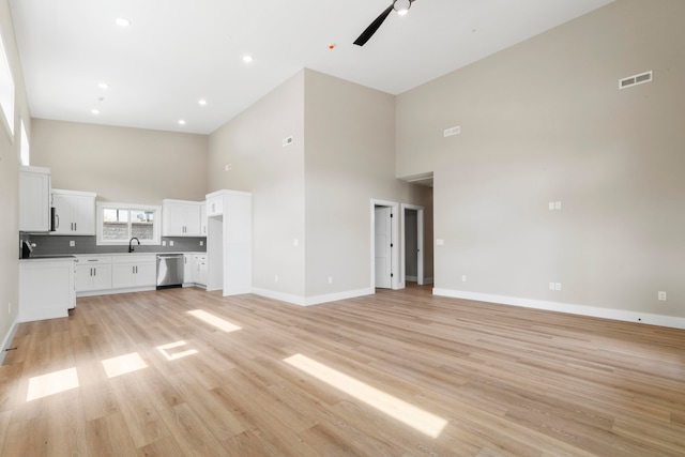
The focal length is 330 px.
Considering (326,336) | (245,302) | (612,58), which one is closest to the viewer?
(326,336)

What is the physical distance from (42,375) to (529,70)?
7.51 m

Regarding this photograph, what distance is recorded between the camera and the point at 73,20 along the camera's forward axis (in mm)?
4523

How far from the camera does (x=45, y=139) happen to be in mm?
7742

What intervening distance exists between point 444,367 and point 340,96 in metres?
5.33

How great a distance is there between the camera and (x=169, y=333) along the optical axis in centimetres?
427

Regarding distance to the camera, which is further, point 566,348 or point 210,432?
point 566,348

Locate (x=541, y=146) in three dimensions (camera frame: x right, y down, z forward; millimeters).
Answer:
(3264, -1355, 5441)

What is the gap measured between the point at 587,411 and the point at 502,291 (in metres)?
3.78

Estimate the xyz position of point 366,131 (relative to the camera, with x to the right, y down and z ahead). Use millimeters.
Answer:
(509, -2059, 6996)

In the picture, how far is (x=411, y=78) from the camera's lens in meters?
6.78

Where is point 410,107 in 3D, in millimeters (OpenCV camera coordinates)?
(1501, -2670, 7309)

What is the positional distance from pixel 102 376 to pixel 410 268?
301 inches

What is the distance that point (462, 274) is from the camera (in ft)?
21.0

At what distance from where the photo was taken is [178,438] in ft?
6.49

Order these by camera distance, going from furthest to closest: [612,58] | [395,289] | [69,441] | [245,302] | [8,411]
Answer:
[395,289] → [245,302] → [612,58] → [8,411] → [69,441]

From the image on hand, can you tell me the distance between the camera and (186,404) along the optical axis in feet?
7.84

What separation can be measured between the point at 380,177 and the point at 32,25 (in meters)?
6.01

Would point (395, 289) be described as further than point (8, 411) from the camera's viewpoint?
Yes

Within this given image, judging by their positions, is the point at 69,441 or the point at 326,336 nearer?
the point at 69,441

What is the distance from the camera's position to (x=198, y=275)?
8469 millimetres

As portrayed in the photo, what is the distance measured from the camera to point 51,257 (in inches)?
207

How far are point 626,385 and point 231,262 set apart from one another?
253 inches
